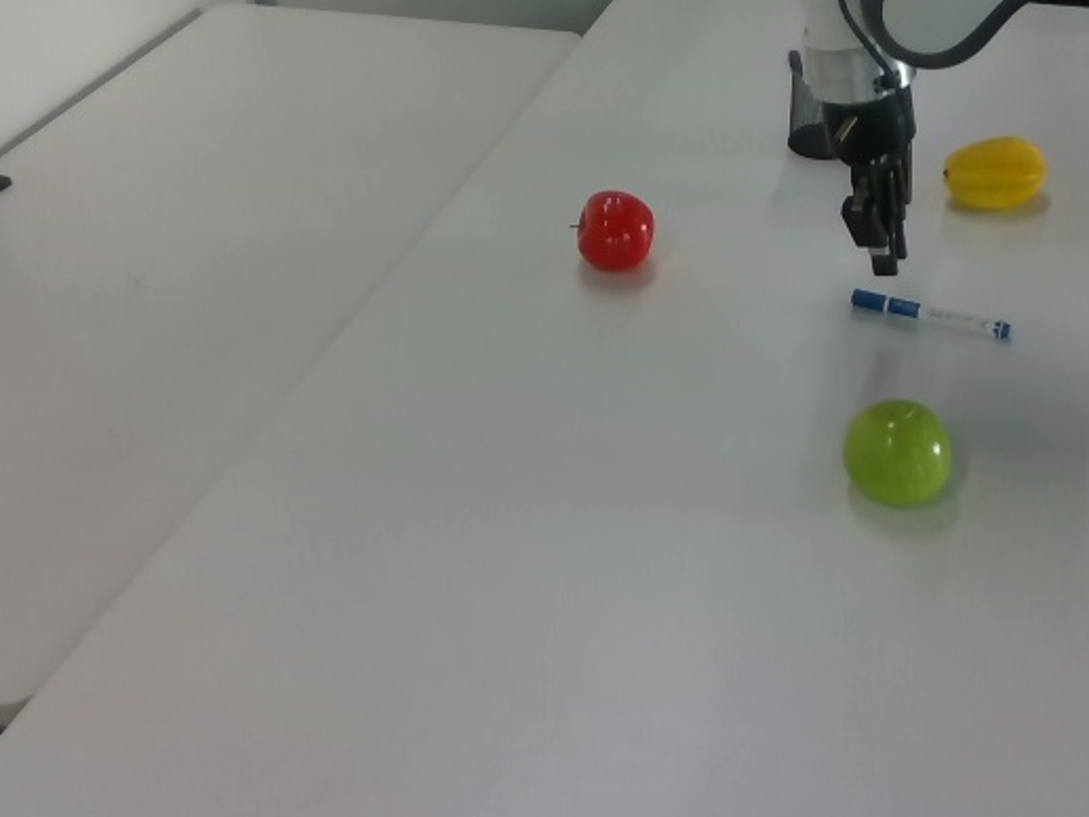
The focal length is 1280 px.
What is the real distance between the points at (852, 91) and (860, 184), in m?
0.09
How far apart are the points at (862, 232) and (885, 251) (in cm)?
4.5
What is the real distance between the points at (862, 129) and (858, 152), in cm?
2.2
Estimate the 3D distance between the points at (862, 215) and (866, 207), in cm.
0.8
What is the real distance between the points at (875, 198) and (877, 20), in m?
0.22
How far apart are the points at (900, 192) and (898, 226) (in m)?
0.04
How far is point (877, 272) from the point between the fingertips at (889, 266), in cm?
2.8
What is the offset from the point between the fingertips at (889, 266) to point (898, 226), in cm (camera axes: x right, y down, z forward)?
0.5, -3.6, -1.1
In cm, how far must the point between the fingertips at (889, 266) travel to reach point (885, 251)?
4.2
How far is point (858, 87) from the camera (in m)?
1.05
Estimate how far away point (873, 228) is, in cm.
109.7
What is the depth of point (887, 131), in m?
1.07
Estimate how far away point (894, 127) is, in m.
1.07
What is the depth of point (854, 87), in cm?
104.7
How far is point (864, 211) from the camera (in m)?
1.08
